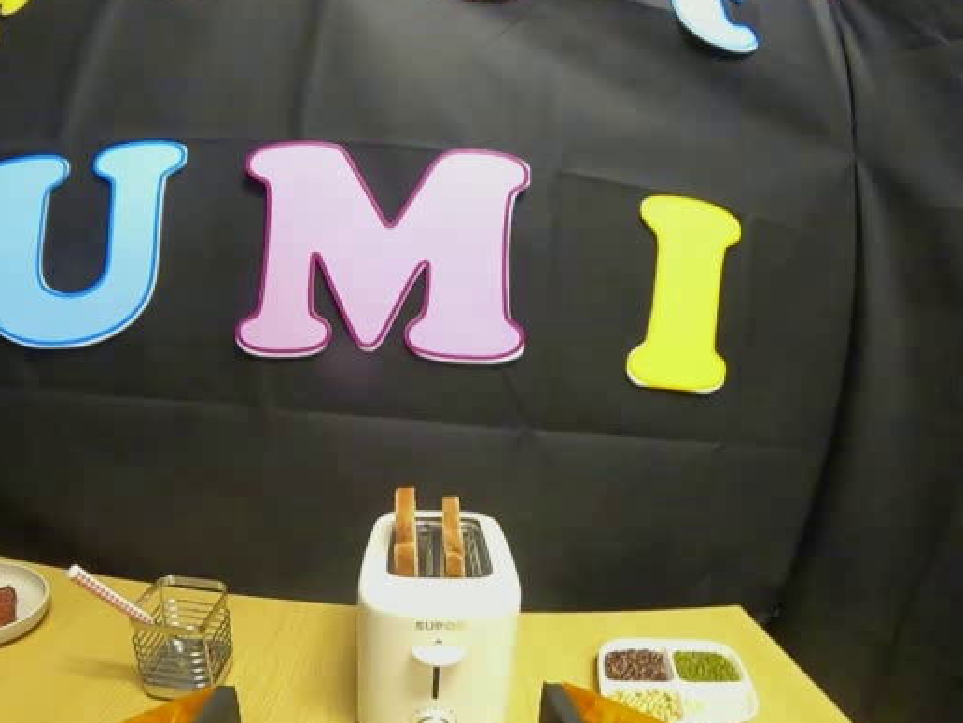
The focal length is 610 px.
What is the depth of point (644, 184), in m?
0.71
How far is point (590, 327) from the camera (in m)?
0.72
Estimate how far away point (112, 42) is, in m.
0.63
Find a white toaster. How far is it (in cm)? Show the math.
Pixel: (435, 621)
Edge pixels: (357, 627), (516, 627)
Size in pixels = 516 - 357 = 159 px
Actual size ≈ 11.1 cm
Depth = focal length * actual size / size in pixels = 610 * 11.1 / 159 = 42.6 cm
